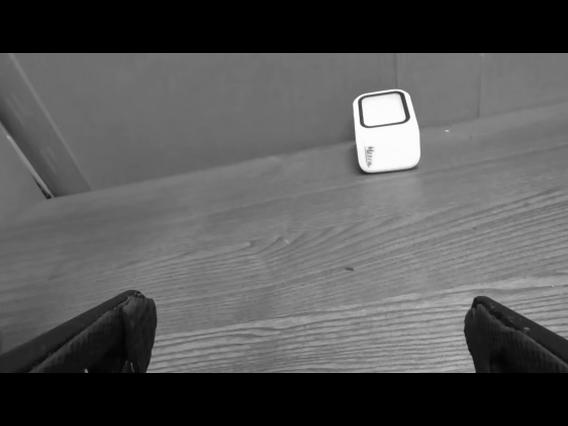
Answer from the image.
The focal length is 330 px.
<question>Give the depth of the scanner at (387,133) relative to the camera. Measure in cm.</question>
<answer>47.0</answer>
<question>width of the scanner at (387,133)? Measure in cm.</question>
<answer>9.0</answer>
